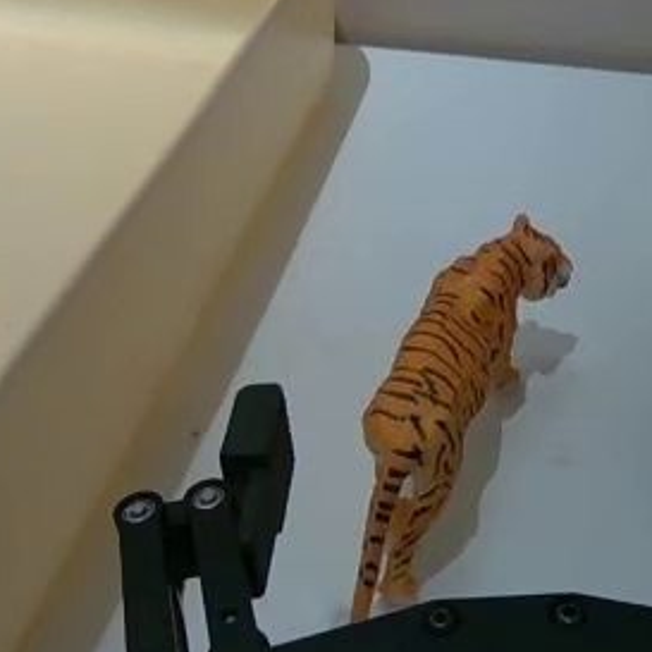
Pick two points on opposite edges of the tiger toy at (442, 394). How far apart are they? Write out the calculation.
Actual span: about 9.8 cm
Opposite edges: (358, 567), (527, 221)
Span in pixels = sqrt((527 - 358)^2 + (567 - 221)^2) = 385 px
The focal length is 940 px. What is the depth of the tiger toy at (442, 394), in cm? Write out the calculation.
Depth = focal length * actual span / span in pixels = 940 * 9.8 / 385 = 23.9 cm
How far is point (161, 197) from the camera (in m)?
0.23
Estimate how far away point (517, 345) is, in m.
0.29
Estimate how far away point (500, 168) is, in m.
0.36
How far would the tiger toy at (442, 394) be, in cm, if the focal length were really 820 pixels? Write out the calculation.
Depth = focal length * actual span / span in pixels = 820 * 9.8 / 385 = 20.9 cm
